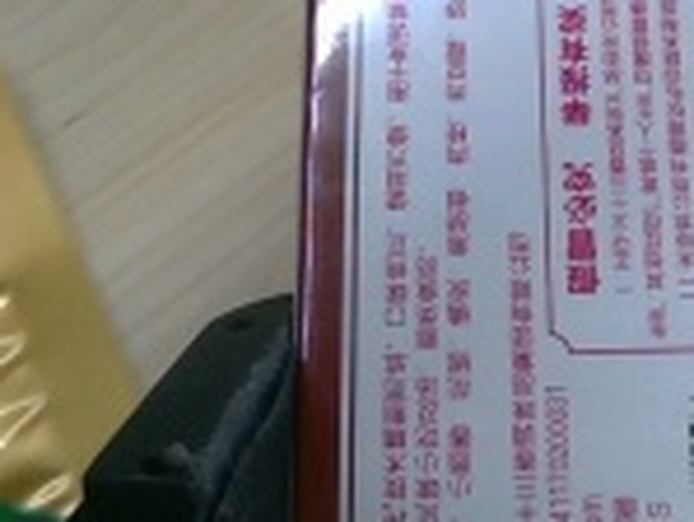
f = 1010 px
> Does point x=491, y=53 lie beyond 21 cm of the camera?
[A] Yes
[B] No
B
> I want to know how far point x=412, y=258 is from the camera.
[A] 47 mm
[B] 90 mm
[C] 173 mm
B
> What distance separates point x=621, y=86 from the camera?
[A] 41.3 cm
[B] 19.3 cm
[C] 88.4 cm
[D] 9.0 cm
D
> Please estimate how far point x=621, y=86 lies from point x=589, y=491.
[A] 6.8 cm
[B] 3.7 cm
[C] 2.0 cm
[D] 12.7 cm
B
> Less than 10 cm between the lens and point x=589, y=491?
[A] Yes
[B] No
A
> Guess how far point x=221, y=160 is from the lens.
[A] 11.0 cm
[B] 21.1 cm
B
